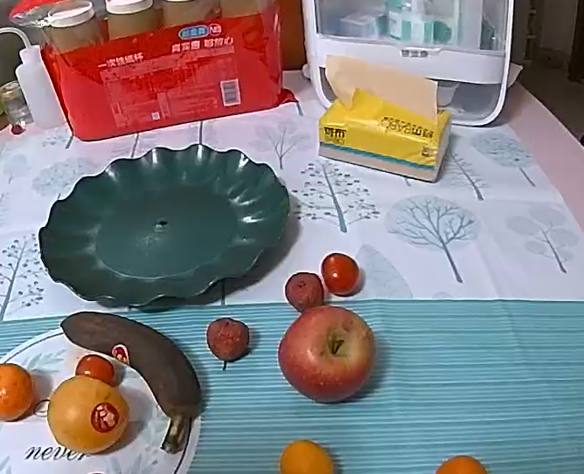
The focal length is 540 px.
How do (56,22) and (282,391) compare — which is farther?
(56,22)

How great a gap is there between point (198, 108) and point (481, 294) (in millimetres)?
425

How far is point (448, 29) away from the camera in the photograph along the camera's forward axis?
1.996ft

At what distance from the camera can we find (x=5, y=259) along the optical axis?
1.644 ft

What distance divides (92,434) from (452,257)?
1.137ft

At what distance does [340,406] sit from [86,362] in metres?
0.188

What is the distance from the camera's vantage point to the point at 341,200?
21.57 inches

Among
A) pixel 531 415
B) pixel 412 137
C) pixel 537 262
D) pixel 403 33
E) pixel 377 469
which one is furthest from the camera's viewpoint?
pixel 403 33

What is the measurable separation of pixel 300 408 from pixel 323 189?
0.872ft

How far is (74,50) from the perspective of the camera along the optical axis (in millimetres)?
577

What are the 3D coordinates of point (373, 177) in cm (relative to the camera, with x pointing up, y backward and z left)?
(6.7, -58.1, -9.0)

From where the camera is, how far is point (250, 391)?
1.214ft

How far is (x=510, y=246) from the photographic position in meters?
0.498

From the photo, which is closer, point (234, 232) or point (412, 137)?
point (234, 232)

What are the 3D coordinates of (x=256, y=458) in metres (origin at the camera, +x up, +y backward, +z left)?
(-0.145, -0.328, 0.021)

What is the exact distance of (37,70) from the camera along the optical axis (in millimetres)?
685

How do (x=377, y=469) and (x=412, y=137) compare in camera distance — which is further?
(x=412, y=137)

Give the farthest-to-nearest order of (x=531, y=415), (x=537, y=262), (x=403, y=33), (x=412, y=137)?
(x=403, y=33) → (x=412, y=137) → (x=537, y=262) → (x=531, y=415)

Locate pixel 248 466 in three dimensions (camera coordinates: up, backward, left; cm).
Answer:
(-14.9, -32.4, 2.6)

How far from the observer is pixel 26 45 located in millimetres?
678

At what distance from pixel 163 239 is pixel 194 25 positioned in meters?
0.282

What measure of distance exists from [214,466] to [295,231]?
9.73 inches

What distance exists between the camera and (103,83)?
2.033 ft
